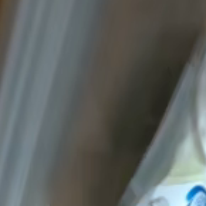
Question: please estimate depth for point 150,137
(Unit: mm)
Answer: 233 mm

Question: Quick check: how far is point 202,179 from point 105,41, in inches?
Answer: 3.2 in

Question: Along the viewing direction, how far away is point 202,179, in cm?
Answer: 19.3 cm

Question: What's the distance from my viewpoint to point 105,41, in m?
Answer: 0.227 m

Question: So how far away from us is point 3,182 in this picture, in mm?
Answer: 243 mm

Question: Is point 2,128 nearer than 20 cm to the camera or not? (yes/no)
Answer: no

